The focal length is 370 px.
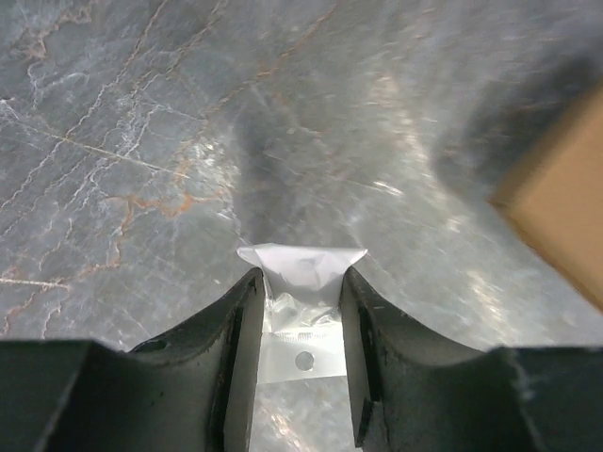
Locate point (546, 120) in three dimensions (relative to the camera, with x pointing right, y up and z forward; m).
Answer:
(0.112, 0.050, 0.170)

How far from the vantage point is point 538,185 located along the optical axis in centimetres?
13.9

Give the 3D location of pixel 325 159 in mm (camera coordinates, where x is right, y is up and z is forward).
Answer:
(8, 31, 171)

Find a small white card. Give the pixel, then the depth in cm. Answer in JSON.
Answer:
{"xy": [301, 315], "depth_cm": 15.5}

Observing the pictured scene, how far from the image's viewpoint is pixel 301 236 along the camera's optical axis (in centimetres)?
18.7

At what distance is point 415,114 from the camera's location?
16.6 centimetres

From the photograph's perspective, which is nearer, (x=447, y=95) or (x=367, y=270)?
(x=447, y=95)

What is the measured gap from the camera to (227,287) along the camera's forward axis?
19.6 centimetres

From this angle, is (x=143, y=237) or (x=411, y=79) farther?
(x=143, y=237)

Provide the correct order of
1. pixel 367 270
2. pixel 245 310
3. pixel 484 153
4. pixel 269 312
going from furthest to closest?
1. pixel 367 270
2. pixel 484 153
3. pixel 269 312
4. pixel 245 310

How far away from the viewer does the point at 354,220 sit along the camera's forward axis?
185mm

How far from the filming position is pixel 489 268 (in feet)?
0.662

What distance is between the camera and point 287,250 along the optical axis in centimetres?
14.1

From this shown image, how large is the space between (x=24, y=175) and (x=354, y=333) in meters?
0.163

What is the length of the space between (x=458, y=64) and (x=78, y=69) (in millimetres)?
159

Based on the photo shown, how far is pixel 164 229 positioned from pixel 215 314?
0.099 meters

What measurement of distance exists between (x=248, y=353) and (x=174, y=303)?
11.0 centimetres

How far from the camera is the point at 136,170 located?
0.550 feet
